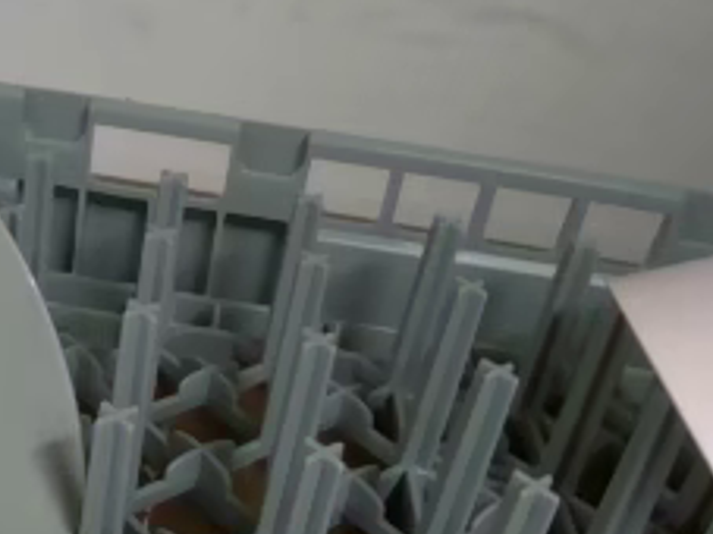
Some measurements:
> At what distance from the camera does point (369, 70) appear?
Roughly 0.59 m.
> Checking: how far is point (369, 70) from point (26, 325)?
My estimate is 0.34 m.
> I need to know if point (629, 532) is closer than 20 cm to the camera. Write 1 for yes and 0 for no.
0
